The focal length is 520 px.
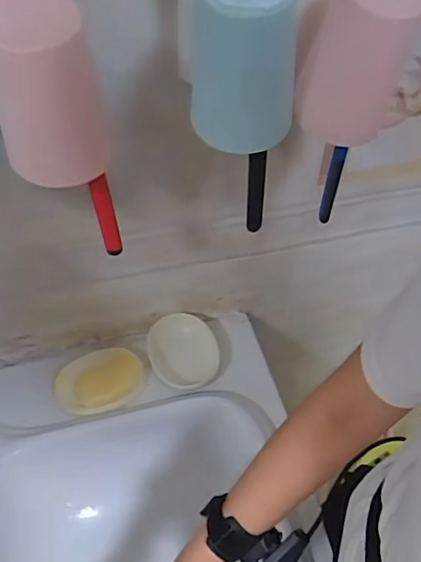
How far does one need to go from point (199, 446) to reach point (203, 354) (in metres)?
0.16

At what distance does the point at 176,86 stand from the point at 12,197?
19.7 centimetres

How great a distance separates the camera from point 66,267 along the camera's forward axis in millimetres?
656

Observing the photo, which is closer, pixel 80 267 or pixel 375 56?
pixel 375 56

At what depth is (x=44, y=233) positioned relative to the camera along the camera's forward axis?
0.60 m

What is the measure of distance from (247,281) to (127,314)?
17.9cm

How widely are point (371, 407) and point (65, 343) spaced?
1.637 ft

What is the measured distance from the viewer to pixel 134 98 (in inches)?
20.47

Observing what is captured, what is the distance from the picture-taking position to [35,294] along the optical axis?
681 millimetres

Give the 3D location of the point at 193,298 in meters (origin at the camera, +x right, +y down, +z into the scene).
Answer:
(-0.024, 0.026, 0.757)

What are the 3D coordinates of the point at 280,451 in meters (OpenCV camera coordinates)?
(0.060, 0.145, 0.429)

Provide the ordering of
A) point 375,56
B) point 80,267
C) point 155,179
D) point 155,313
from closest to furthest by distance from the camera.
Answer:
1. point 375,56
2. point 155,179
3. point 80,267
4. point 155,313

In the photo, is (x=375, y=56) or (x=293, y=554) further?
(x=293, y=554)

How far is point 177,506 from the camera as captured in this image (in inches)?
25.09

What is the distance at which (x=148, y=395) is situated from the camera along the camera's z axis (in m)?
0.70

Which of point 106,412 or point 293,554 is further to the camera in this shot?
point 106,412

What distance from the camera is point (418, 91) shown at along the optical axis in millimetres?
591

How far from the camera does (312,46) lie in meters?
0.41

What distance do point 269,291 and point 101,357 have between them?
26.3 centimetres

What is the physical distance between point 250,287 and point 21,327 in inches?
12.73

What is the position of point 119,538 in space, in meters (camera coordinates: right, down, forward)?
(-0.120, 0.338, 0.658)

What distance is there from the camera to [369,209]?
0.70 meters

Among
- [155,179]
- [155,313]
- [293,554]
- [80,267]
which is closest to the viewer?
[293,554]
